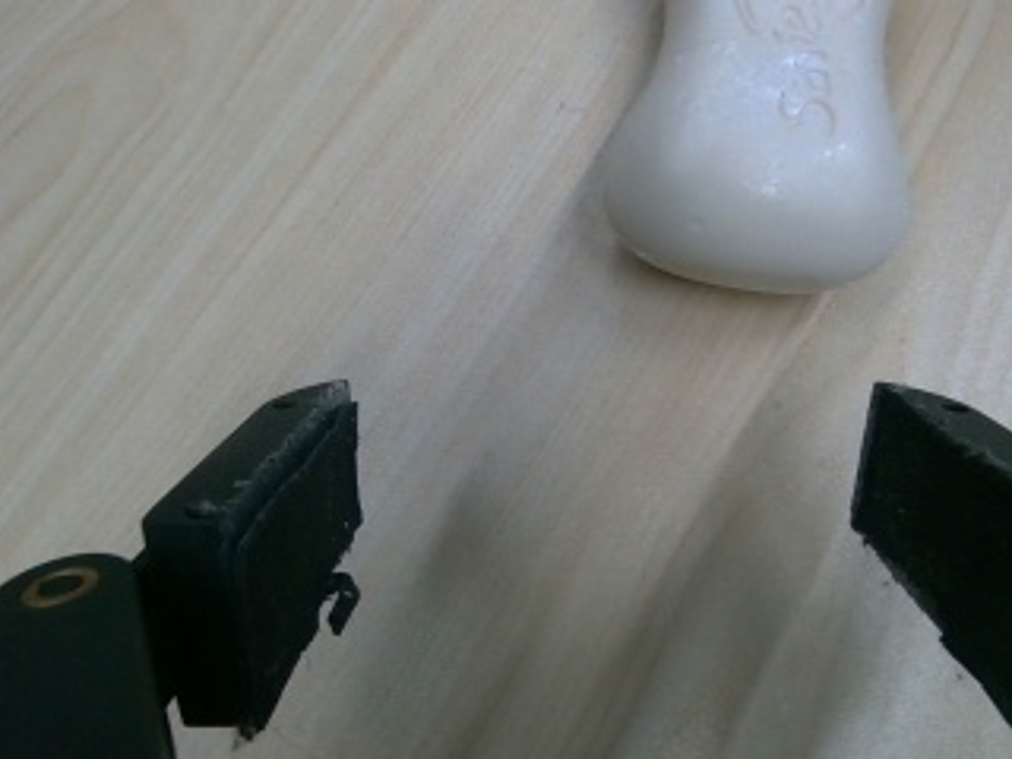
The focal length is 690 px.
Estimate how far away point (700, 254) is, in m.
0.11
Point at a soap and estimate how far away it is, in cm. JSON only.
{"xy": [760, 143], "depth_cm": 10.8}
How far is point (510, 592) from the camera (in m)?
0.12
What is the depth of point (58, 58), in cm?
16.2
